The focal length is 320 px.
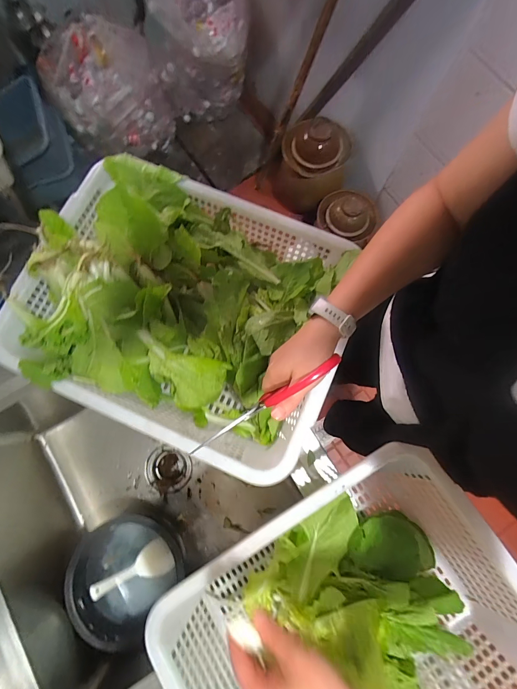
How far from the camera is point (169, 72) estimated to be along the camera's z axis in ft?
4.50

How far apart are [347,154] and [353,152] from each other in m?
0.04

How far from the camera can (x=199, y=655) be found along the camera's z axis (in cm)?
43.5

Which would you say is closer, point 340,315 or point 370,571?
point 340,315

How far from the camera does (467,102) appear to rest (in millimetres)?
941

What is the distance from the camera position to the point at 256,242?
21.77 inches

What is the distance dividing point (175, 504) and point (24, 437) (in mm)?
393

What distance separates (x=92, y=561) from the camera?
2.201ft

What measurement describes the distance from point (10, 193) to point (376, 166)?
1.39 m

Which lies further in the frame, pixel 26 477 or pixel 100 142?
pixel 100 142

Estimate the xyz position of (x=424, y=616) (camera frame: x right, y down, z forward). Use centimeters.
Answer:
(23.1, 38.0, 44.8)

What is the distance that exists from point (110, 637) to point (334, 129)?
170.4 cm

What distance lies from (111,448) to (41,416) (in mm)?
190

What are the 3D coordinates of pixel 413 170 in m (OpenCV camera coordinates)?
(0.565, -0.640, 1.174)

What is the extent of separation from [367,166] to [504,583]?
1480 mm

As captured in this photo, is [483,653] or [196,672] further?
[483,653]

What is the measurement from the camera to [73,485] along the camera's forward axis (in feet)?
2.54

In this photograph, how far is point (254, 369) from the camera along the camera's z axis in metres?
0.47

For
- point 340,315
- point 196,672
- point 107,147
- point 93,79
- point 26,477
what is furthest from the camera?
point 107,147

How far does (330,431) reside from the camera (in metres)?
1.25

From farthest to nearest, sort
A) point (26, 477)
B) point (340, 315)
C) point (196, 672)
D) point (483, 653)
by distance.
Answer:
point (26, 477), point (483, 653), point (196, 672), point (340, 315)

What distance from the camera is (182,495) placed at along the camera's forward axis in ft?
2.54

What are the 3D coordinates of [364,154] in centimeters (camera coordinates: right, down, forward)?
(44.8, -80.8, 135.5)
